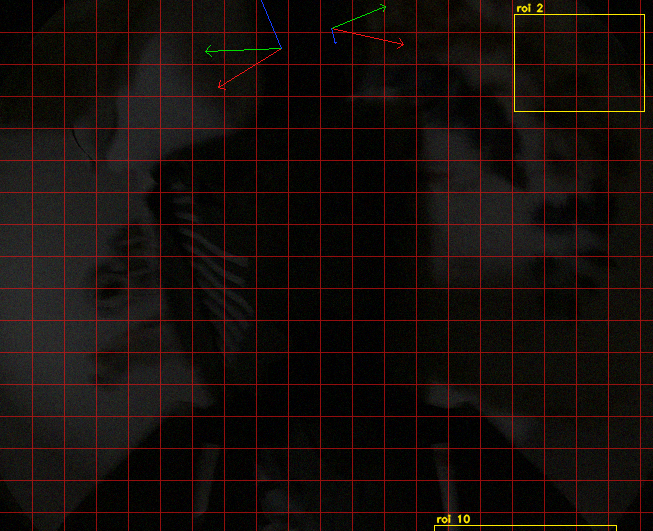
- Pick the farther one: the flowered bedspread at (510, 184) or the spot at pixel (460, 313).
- The spot at pixel (460, 313)
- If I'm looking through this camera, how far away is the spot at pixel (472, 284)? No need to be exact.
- 94 mm
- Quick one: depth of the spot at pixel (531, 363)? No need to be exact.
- 78 mm
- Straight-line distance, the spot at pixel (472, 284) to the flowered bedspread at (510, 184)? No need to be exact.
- 45 mm
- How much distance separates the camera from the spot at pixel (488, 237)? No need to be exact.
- 84 mm
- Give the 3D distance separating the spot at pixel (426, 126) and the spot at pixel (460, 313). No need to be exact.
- 83 mm
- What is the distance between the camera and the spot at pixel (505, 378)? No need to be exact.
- 89 mm
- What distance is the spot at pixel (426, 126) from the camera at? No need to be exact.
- 87 mm
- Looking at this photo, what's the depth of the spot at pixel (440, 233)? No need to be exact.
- 100 mm
